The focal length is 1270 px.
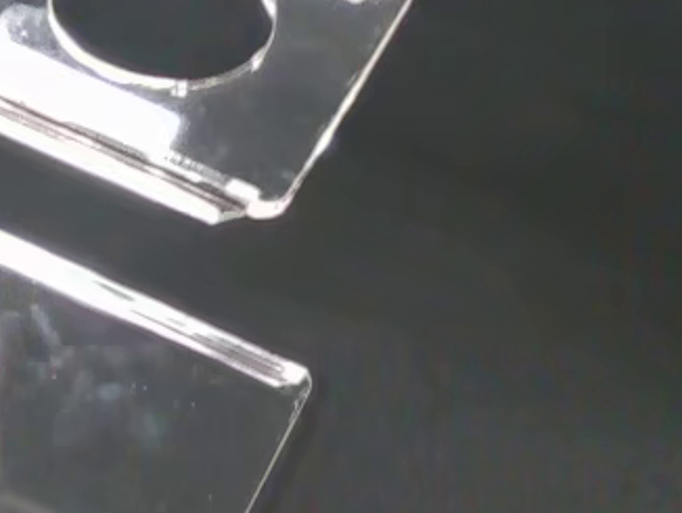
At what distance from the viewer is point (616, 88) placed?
1.743ft

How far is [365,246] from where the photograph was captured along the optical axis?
1.515ft

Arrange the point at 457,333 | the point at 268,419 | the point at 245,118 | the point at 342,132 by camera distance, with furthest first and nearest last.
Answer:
the point at 342,132
the point at 457,333
the point at 268,419
the point at 245,118

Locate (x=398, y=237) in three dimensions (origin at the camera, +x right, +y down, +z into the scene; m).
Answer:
(0.021, -0.007, 0.466)

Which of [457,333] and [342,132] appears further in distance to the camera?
[342,132]

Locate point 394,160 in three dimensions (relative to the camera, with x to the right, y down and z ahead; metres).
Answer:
(0.021, -0.037, 0.488)

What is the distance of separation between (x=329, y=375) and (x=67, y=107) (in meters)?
0.206

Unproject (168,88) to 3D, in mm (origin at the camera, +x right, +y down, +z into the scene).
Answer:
(-33, -32, 244)

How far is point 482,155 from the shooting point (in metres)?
0.497

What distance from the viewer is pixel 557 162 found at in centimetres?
50.1

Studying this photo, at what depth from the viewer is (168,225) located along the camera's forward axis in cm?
45.3

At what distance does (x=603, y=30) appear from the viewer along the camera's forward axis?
21.71 inches

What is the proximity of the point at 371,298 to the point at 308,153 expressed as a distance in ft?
0.700

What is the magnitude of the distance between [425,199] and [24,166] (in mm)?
148

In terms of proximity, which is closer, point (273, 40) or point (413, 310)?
point (273, 40)

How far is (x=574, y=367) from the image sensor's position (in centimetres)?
44.6

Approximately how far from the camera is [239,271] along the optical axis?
446 mm

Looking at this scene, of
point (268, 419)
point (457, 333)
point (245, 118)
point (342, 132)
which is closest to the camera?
point (245, 118)

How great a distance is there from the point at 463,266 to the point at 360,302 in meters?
0.043

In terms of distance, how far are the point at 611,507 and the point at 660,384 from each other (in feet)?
0.175

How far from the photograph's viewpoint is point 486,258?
0.467m

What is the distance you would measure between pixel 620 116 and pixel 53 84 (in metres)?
0.329

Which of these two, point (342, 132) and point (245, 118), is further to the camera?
point (342, 132)
